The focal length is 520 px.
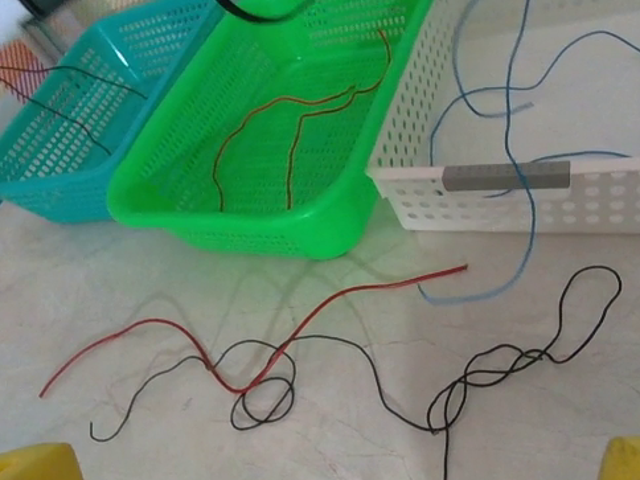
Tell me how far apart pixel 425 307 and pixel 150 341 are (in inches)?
10.37

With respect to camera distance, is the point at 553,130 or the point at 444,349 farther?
the point at 553,130

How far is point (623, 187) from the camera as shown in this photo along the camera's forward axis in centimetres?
31.3

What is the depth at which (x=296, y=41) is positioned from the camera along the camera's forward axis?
0.669 meters

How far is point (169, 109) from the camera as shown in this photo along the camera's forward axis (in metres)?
0.549

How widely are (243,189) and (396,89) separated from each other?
0.215 m

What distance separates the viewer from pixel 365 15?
61.5 centimetres

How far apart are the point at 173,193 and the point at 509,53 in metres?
0.371

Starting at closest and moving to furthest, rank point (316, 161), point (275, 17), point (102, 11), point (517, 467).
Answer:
point (517, 467)
point (316, 161)
point (275, 17)
point (102, 11)

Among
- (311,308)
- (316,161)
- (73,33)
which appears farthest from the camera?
(73,33)

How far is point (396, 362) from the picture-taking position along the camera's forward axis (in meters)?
0.374

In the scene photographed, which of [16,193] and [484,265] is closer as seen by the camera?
[484,265]

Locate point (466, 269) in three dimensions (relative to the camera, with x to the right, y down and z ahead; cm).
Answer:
(11.3, 2.3, 39.9)

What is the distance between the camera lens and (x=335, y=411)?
0.369 meters

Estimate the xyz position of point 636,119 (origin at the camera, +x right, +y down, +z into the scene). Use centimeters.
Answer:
(25.6, -9.7, 41.8)

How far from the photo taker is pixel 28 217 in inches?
29.08

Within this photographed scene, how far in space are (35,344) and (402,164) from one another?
16.98 inches

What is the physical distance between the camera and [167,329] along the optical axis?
19.29 inches

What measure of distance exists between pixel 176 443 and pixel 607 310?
13.10 inches

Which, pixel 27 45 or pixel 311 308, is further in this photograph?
pixel 27 45

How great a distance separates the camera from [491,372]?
1.075ft

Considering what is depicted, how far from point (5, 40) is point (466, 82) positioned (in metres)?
0.417

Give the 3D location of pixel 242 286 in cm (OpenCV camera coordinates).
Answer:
(-7.2, 4.4, 48.5)
